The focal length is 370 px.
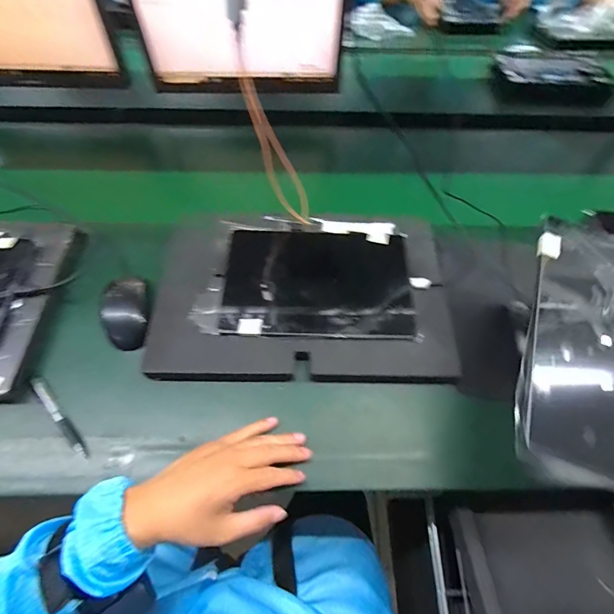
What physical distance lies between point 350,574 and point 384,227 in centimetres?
50.8

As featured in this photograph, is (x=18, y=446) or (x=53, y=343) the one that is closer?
(x=18, y=446)

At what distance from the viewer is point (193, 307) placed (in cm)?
47.8

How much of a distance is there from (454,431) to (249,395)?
24.6 cm

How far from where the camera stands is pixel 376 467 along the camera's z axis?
42.3 centimetres

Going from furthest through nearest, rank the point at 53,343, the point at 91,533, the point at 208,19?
the point at 208,19
the point at 53,343
the point at 91,533

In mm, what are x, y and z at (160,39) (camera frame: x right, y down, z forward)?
(-253, -461, 631)

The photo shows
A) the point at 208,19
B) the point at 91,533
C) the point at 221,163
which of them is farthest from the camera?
the point at 221,163

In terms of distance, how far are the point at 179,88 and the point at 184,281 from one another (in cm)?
45.8

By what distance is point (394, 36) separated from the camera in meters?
0.941

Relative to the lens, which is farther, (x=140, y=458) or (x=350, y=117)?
(x=350, y=117)

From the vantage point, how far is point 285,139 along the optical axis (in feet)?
2.611

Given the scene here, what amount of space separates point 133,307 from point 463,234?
0.488 metres

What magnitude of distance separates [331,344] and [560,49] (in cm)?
102.9

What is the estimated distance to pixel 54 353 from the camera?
0.457 metres

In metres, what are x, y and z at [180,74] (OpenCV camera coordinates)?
(-0.236, -0.435, 0.685)

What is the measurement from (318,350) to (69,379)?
11.94 inches

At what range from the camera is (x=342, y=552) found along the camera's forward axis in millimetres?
547

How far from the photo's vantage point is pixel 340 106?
76.3 cm

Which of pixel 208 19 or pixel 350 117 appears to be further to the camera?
pixel 350 117

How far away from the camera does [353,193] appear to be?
71.4 cm

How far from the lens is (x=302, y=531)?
571mm

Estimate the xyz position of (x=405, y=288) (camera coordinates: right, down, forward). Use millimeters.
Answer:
(133, -25, 493)
